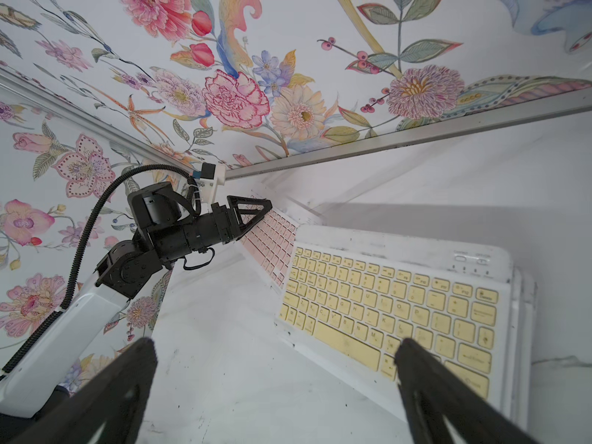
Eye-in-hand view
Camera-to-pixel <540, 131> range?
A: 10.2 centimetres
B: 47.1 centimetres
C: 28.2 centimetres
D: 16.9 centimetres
C

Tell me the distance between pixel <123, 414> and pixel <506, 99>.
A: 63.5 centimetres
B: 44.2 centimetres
B

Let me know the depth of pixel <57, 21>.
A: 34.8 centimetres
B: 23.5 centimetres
A

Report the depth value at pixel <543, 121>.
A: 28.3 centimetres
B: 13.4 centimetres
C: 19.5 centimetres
A

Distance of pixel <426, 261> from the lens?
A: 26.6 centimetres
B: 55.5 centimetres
A

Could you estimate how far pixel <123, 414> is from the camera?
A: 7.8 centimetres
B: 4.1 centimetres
A

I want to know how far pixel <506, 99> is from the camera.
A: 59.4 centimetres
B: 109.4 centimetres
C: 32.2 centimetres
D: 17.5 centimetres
C

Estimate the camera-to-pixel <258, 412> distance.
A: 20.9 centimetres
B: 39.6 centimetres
B

